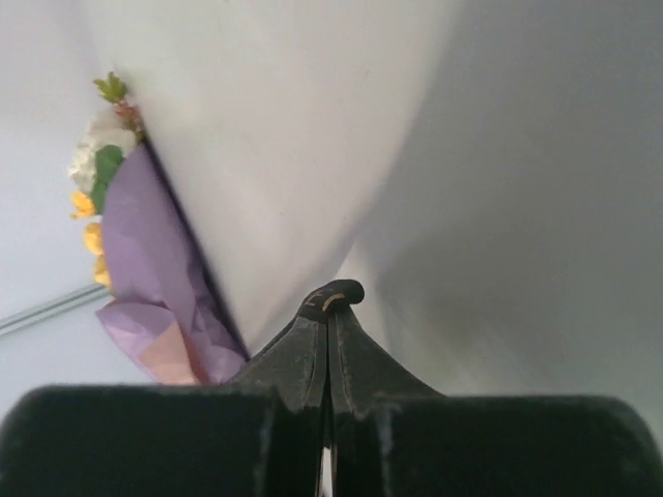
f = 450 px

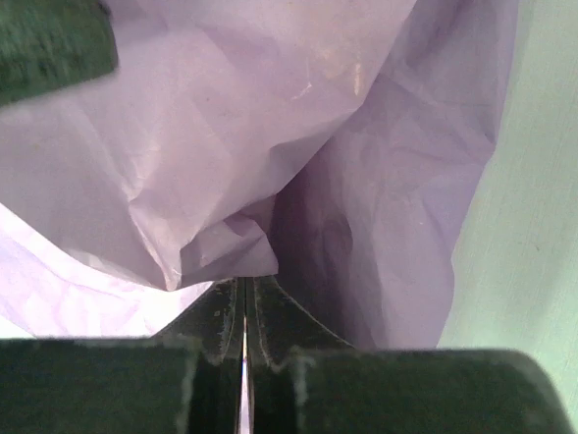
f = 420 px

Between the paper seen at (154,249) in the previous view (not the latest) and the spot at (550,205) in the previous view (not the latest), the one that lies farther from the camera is the paper seen at (154,249) in the previous view (not the latest).
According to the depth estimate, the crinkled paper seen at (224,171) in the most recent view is 0.11 m from the camera.
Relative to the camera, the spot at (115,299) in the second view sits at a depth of 0.19 m.
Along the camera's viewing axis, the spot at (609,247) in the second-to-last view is 0.07 m out.
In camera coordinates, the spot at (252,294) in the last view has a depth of 0.10 m.
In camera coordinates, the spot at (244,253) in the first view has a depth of 0.29 m.
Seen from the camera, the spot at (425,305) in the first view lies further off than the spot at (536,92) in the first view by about 0.05 m.
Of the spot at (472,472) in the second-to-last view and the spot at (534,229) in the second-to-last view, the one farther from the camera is the spot at (534,229) in the second-to-last view.
